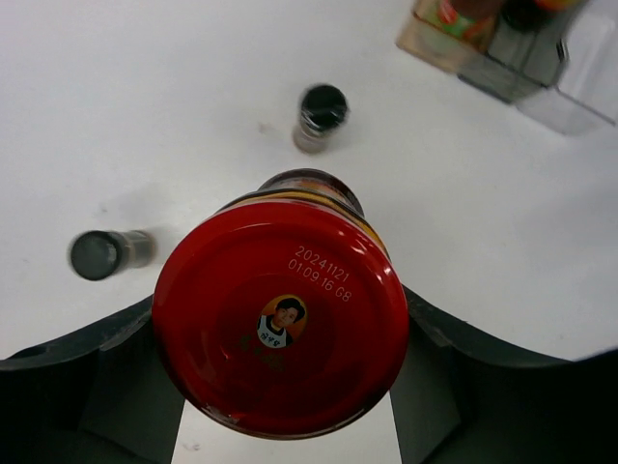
(1) With the gripper opened to 3 cm, will the red lid fit between the fingers?
Solution: Nope.
(2) Which of the red lid and the tall bottle seen at column 519, row 16 is the camera farther from?
Solution: The tall bottle.
